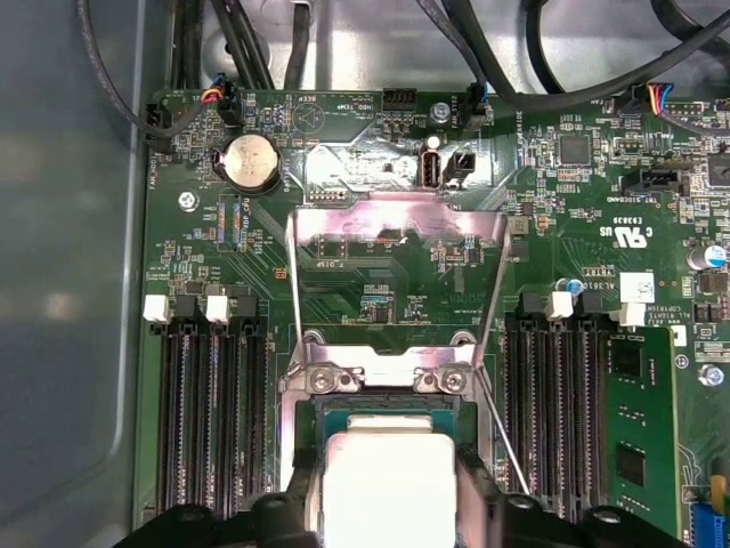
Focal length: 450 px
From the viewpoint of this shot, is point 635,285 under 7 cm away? No.
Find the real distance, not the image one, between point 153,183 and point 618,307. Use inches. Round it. 7 in.
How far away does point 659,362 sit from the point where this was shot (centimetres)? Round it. 14 cm.
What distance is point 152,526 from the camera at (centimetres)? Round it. 9 cm.
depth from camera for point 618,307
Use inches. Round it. 7 in.
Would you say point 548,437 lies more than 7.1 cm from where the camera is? Yes.
